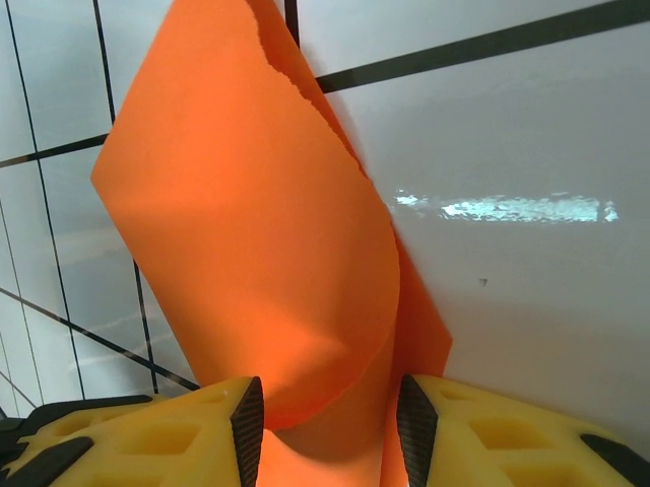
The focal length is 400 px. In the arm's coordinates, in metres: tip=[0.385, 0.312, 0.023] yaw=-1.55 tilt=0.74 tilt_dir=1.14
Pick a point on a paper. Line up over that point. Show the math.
Paper: pixel (254, 233)
Spot straight below the gripper: (356, 380)
Offset right in the image ≈ -0.032 m
Offset up in the image ≈ 0.035 m
Image right, in the arm's axes = (cos(yaw), sin(yaw)) = (cos(-1.55), sin(-1.55)) = (0.021, -1.000)
Image up, in the arm's axes = (-sin(yaw), cos(yaw)) = (1.000, 0.021)
Move = offset right × image right + offset up × image up = -0.032 × (0.021, -1.000) + 0.035 × (1.000, 0.021) = (0.034, 0.033) m
New position = tip + move = (0.385, 0.312) + (0.034, 0.033) = (0.419, 0.345) m
Length of the move = √(0.034² + 0.033²) = 0.047 m
Already lined up (within 0.02 m)? 0.047 ≥ 0.02, so no
